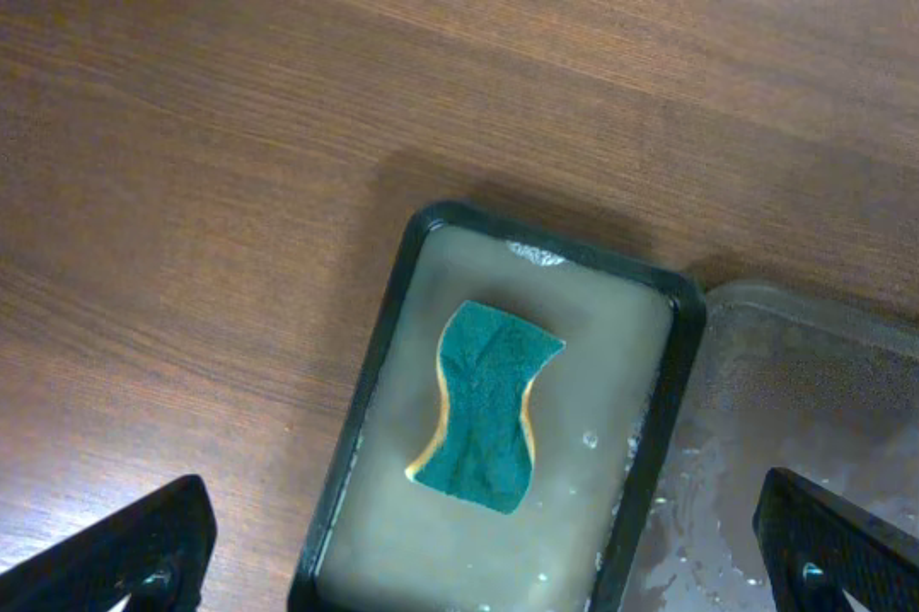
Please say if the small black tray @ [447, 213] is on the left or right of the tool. left
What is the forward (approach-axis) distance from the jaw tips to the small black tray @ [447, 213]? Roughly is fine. approximately 28cm
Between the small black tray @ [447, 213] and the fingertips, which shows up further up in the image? the small black tray @ [447, 213]
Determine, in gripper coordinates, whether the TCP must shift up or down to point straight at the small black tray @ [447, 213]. down
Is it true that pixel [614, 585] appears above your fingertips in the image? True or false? false
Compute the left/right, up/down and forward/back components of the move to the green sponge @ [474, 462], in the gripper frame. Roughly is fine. left 1cm, down 15cm, forward 18cm
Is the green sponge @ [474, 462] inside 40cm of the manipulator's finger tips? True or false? true
